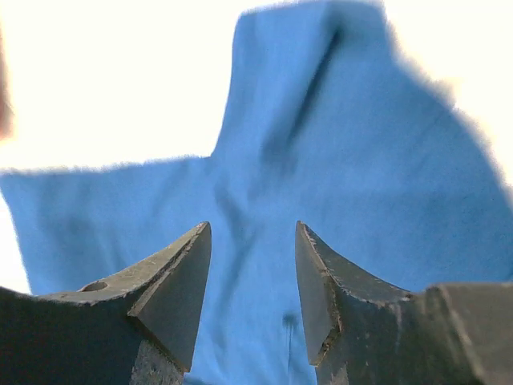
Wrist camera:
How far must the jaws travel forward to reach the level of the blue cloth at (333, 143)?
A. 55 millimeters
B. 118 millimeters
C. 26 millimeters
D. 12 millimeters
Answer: B
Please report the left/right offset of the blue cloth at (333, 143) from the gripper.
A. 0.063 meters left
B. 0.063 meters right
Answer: B
